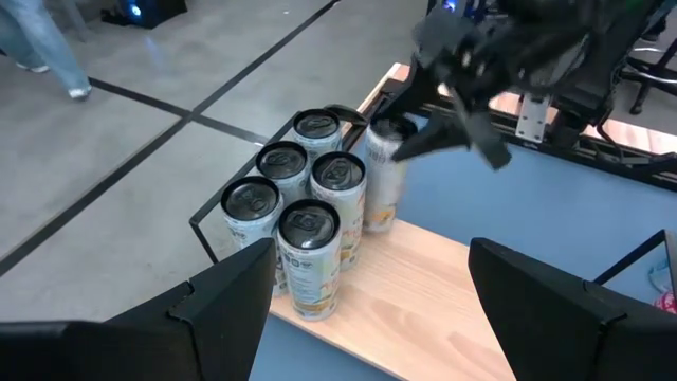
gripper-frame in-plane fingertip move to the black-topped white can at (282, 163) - 7.2 cm to the left, then 3.8 cm down.
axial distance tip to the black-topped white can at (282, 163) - 25.6 cm.
